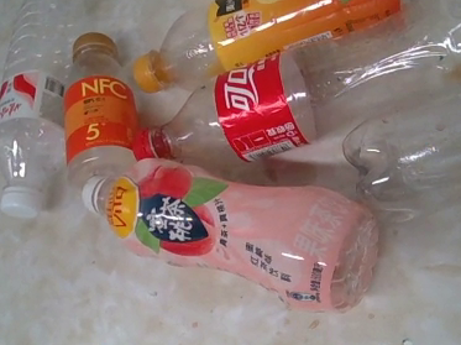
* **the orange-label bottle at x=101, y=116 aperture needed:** 5.4 cm
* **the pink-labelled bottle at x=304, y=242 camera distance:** 23.9 cm
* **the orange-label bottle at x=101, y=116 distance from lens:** 36.4 cm
